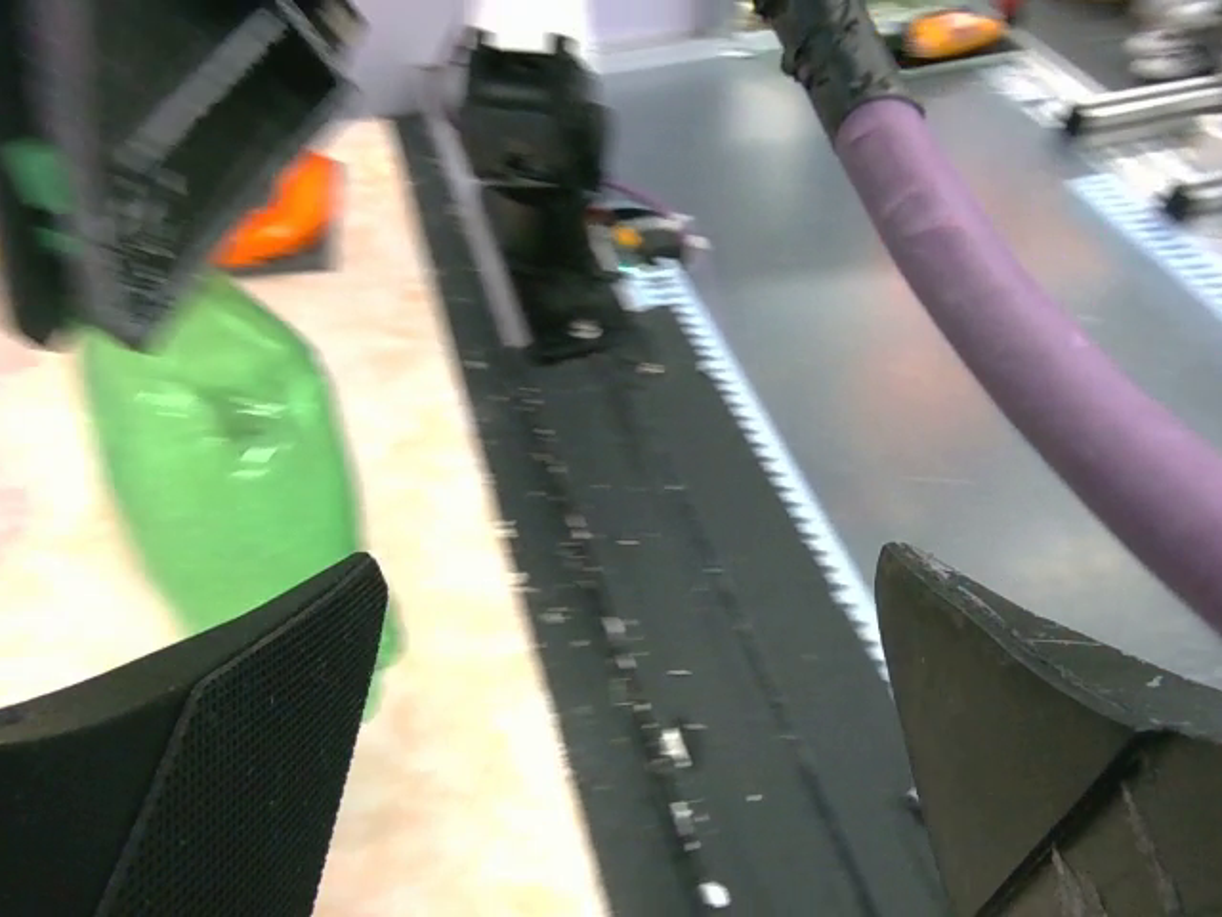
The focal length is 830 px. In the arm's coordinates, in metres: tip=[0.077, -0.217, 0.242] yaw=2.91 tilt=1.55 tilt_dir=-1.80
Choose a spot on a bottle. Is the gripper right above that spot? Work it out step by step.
Bottle: at (210, 405)
Going straight down, the gripper lands at: (636, 882)
Gap right in the image ≈ -0.097 m
Gap up in the image ≈ 0.050 m
Image right, in the arm's axes = (cos(yaw), sin(yaw)) = (cos(2.91), sin(2.91)) = (-0.973, 0.230)
Image up, in the arm's axes = (-sin(yaw), cos(yaw)) = (-0.230, -0.973)
Move = gap right * image right + gap up * image up = -0.097 * (-0.973, 0.230) + 0.050 * (-0.230, -0.973) = (0.083, -0.071) m
Target = tip + move = (0.077, -0.217) + (0.083, -0.071) = (0.160, -0.288) m
Length of the move = sqrt(0.083^2 + (-0.071)^2) = 0.109 m
Lined up (within 0.02 m)? 0.109 >= 0.02, so no
